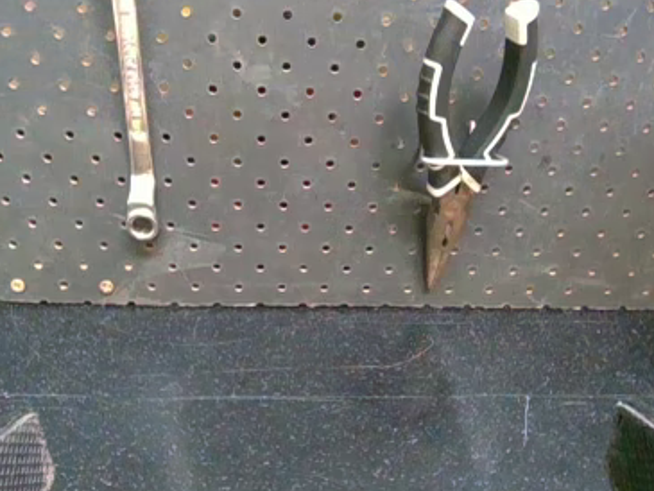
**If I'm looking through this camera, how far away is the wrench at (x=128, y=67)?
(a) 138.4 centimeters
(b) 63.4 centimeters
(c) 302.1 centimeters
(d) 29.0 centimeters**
d

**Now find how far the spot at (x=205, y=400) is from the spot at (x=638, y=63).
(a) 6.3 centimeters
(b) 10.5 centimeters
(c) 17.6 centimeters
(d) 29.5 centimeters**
d

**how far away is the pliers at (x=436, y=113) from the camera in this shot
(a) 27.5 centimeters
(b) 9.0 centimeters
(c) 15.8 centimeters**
a

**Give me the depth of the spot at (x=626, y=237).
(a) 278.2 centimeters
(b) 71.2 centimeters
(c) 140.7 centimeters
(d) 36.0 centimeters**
d

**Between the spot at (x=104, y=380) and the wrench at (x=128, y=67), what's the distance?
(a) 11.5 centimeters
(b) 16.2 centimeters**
b

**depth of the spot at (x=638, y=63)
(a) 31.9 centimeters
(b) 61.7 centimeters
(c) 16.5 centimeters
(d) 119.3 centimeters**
a

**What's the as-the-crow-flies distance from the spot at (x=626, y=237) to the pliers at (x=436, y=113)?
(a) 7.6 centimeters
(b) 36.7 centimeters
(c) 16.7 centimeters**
c

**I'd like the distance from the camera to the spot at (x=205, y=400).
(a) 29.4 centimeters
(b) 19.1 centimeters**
a

